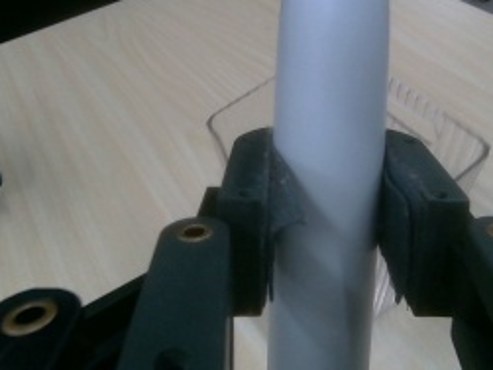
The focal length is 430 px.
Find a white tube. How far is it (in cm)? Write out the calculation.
Location: (332, 61)
Opposite edges: (276, 132), (384, 136)
Apparent size = √((384 − 276)² + (136 − 132)²) = 108 px
Actual size ≈ 2.2 cm
Distance = focal length × actual size / apparent size = 430 × 2.2 / 108 = 8.8 cm
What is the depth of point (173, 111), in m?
0.392
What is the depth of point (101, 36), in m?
0.495
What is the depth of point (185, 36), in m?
0.481
